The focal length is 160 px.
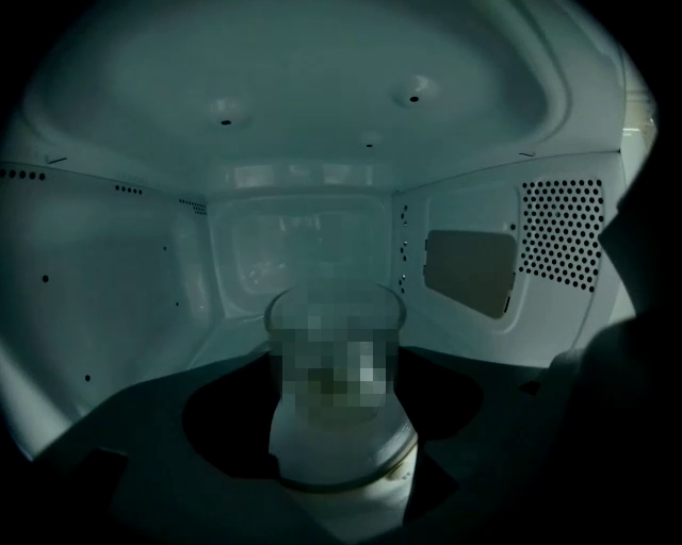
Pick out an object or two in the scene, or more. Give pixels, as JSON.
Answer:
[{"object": "perforated vent panel", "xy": [559, 230]}]

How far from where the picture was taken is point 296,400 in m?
0.077

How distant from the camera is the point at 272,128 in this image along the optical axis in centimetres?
9.7

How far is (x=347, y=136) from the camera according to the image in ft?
0.384

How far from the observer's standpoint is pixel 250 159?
13.9 cm

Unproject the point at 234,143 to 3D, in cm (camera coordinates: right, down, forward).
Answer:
(-9.3, -11.4, 10.5)

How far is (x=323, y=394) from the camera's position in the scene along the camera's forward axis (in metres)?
0.078

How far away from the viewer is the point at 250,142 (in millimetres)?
110

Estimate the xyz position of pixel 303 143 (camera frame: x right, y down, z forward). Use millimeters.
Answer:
(-34, -120, 125)

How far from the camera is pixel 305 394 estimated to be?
0.078m

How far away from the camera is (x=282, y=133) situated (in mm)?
106

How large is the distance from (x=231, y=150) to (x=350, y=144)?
0.114m
